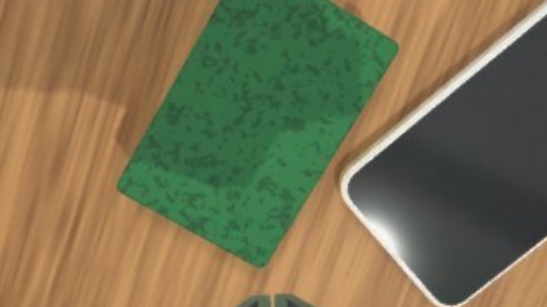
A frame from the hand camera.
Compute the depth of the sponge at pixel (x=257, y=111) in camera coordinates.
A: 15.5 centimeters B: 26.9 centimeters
A

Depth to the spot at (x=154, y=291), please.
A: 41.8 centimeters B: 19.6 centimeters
B

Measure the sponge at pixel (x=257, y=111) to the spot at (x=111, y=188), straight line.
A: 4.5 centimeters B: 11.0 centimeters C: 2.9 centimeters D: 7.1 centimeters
D

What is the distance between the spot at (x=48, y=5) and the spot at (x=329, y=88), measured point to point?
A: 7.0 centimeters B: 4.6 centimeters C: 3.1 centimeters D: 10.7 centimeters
D

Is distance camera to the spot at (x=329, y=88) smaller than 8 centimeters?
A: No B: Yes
A

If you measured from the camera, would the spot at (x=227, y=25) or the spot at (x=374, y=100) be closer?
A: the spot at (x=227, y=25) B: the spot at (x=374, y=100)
A

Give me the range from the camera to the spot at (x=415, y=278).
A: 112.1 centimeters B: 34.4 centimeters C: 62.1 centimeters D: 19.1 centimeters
D

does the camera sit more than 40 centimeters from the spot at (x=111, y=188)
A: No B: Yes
A

